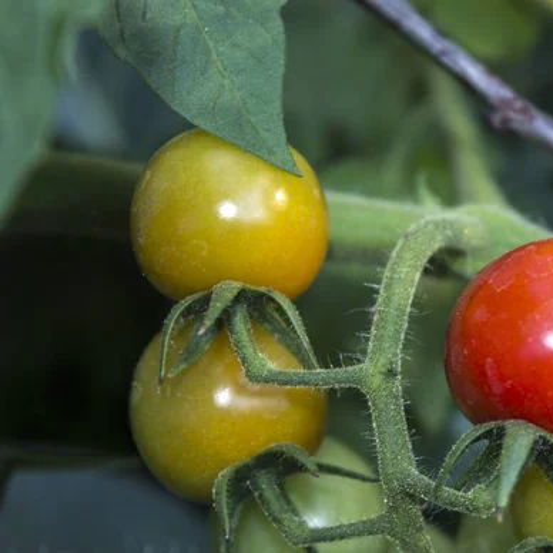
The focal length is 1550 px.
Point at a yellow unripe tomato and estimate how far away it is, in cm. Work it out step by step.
Position in the image: (227, 218)
Endpoints: (131, 203), (328, 237)
Span in the image = sqrt((328 - 131)^2 + (237 - 203)^2) = 200 px
True span: about 2.7 cm
Distance from the camera = focal length * true span / span in the image = 1550 * 2.7 / 200 = 20.9 cm
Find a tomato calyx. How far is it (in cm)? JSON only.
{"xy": [515, 463], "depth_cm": 18.4}
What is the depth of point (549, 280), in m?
0.201
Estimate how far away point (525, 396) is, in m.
0.197
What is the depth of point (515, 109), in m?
0.274
